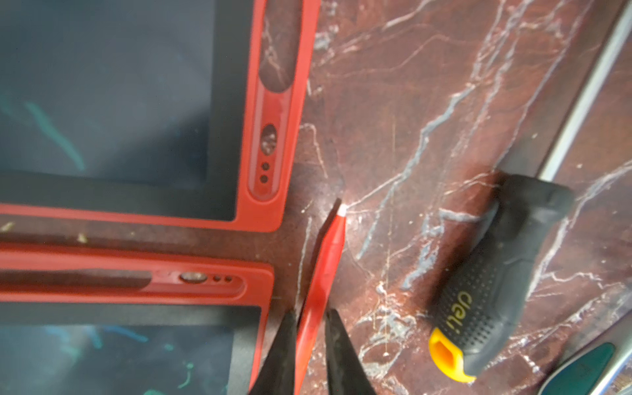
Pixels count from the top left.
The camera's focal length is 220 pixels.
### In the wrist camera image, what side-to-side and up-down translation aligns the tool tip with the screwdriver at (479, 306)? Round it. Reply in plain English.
0.07 m right and 0.01 m up to line up with the screwdriver at (479, 306).

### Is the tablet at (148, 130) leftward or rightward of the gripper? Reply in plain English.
From what I can see, left.

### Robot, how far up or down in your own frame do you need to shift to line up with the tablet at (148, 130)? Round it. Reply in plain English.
Moving 0.08 m up aligns it.

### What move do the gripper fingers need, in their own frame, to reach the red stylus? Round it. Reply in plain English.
The fingertips need to go 0.01 m right, 0.04 m up and 0.00 m forward.

